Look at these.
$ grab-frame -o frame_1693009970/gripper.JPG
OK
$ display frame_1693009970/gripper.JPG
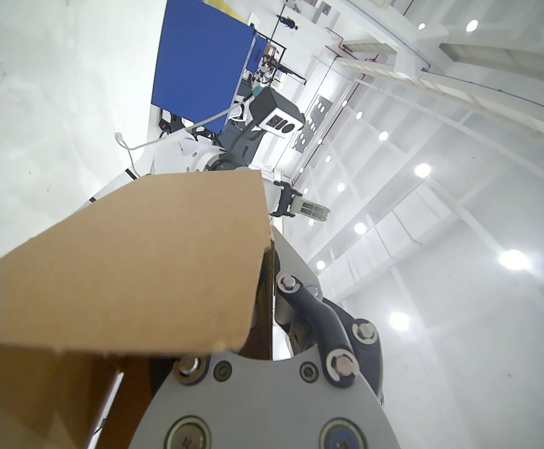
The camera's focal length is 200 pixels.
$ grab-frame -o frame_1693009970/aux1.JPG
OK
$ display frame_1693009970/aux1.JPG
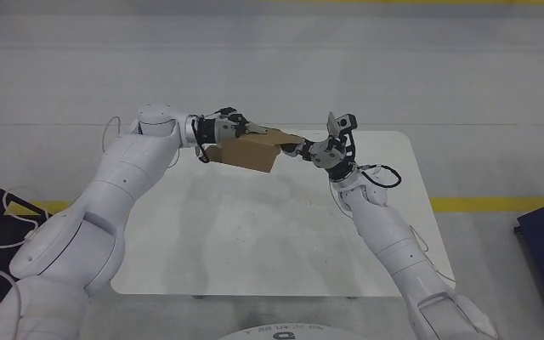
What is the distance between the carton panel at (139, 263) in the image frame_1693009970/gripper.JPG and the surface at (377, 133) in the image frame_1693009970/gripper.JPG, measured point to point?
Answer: Around 7.47 meters
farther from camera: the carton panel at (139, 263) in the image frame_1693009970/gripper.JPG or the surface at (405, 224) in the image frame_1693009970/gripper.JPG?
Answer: The surface at (405, 224) in the image frame_1693009970/gripper.JPG
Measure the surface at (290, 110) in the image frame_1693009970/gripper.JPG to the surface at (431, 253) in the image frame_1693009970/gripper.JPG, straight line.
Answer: Around 4.73 meters
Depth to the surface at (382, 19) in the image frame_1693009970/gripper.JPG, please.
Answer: Around 4.39 meters
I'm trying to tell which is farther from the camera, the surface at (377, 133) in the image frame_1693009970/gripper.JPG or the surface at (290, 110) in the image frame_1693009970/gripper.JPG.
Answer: The surface at (377, 133) in the image frame_1693009970/gripper.JPG
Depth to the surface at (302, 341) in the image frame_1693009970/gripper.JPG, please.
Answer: Around 0.08 meters
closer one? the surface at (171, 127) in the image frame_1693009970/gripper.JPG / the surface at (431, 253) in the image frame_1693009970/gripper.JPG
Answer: The surface at (171, 127) in the image frame_1693009970/gripper.JPG
